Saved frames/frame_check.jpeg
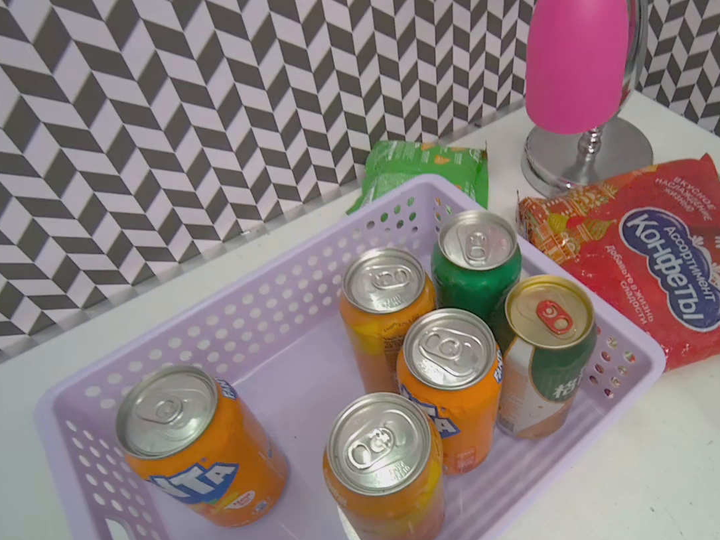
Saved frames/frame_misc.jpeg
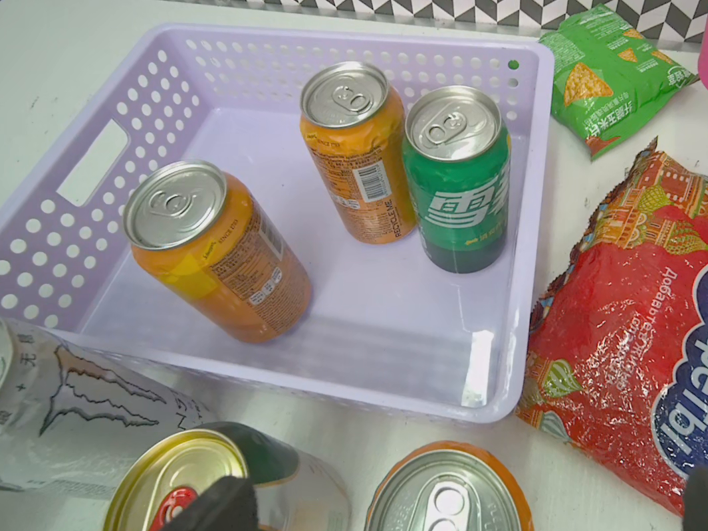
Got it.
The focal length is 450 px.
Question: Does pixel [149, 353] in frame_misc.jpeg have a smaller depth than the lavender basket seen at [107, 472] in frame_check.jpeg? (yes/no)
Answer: Yes

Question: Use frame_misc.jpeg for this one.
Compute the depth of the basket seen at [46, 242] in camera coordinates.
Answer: About 370 mm

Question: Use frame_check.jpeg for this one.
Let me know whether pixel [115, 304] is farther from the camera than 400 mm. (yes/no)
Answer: Yes

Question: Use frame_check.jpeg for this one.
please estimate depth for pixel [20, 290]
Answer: About 457 mm

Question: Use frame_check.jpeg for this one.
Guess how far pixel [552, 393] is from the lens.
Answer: About 270 mm

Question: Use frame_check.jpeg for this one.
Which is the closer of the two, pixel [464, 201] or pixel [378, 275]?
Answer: Pixel [378, 275]

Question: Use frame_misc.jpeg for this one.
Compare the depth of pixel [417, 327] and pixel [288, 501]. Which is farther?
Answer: Pixel [417, 327]

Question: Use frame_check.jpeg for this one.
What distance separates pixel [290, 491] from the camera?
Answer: About 329 mm

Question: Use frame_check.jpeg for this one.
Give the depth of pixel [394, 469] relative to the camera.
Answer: About 216 mm

